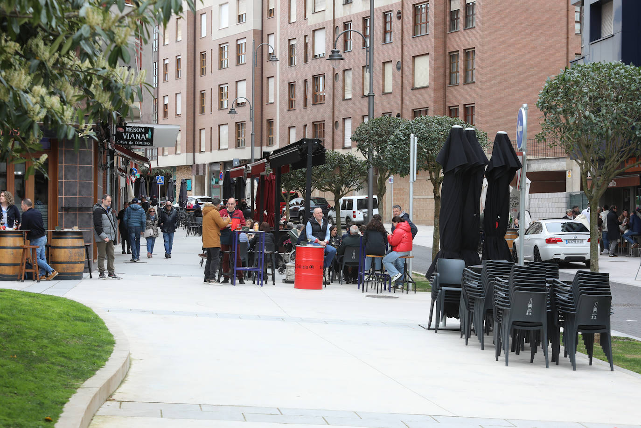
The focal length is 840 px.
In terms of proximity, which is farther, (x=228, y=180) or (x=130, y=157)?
(x=228, y=180)

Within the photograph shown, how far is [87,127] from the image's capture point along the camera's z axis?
17.6 ft

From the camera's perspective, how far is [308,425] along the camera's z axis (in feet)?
20.1

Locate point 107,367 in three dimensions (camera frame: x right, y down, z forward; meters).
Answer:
(-1.86, 1.34, 7.36)

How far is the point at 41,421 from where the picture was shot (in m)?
5.30

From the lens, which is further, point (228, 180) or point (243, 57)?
point (243, 57)

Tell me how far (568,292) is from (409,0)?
4508cm

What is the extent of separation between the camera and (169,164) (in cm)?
7806

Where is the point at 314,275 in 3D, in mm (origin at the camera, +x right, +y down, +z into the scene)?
(-129, 1255, 17219)

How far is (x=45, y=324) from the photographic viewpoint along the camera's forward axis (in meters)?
9.20

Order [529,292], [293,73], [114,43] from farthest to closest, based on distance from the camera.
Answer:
[293,73] > [529,292] > [114,43]

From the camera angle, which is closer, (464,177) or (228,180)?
(464,177)

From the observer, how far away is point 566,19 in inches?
1981

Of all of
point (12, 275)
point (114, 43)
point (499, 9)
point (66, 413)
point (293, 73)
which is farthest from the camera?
point (293, 73)

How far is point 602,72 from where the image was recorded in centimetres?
2130

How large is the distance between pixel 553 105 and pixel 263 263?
28.1 feet

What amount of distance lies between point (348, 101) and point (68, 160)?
39.6 meters

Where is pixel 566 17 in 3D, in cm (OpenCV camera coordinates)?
(1472, -1174, 5034)

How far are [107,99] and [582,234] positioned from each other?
22483 mm

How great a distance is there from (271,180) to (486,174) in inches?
413

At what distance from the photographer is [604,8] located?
1348 inches

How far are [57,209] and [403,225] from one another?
303 inches

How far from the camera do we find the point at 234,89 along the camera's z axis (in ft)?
224
